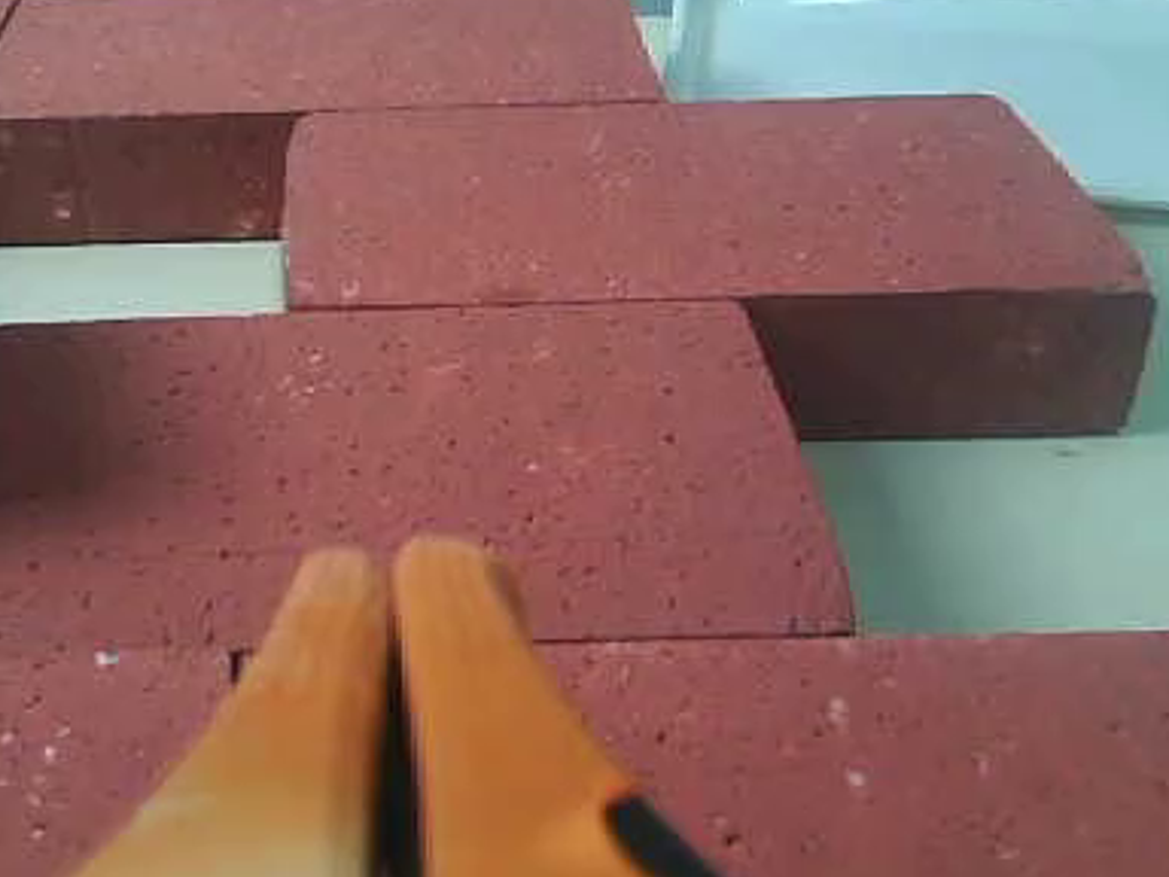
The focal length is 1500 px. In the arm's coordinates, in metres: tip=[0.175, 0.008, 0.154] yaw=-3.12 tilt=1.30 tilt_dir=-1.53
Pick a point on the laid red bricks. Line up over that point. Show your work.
Laid red bricks: pixel (324, 430)
Where the gripper would land: below the image
Error right in the image: about -0.023 m
Error up in the image: about 0.188 m
Image right, in the arm's axes = (cos(yaw), sin(yaw)) = (cos(-3.12), sin(-3.12)) = (-1.000, -0.022)
Image up, in the arm's axes = (-sin(yaw), cos(yaw)) = (0.022, -1.000)
Move = error right * image right + error up * image up = -0.023 * (-1.000, -0.022) + 0.188 * (0.022, -1.000) = (0.027, -0.187) m
New position = tip + move = (0.175, 0.008) + (0.027, -0.187) = (0.202, -0.179) m
Distance to move = sqrt(0.027^2 + (-0.187)^2) = 0.189 m
Already lined up (within 0.02 m)? 0.189 >= 0.02, so no
